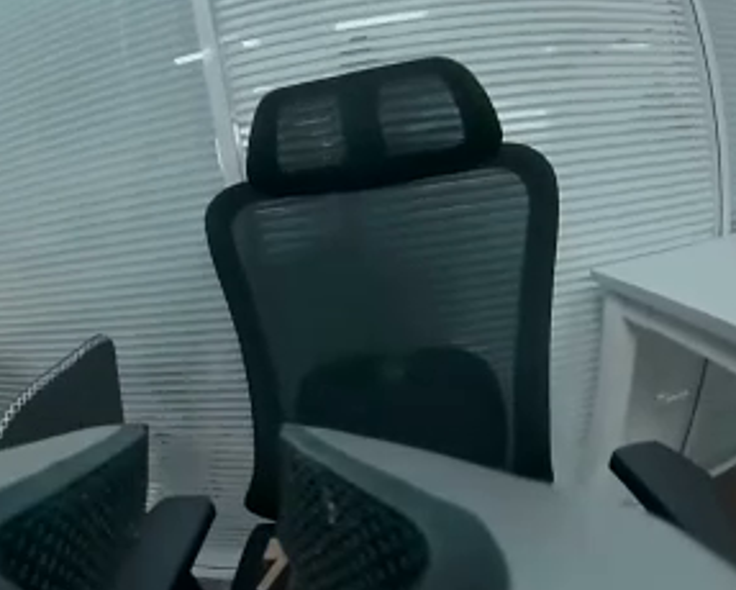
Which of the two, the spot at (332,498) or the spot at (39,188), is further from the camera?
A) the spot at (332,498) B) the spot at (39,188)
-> B
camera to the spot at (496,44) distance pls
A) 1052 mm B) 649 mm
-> B
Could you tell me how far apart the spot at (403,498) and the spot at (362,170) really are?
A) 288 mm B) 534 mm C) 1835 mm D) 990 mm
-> B
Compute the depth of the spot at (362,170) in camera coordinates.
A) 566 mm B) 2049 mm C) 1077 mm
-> A
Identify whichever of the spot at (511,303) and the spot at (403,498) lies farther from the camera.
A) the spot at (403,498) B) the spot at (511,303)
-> B
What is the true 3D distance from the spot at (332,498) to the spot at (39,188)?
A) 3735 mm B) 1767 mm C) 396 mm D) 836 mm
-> D
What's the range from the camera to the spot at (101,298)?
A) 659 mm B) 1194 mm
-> A
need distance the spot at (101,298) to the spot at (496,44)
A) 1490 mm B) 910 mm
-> B
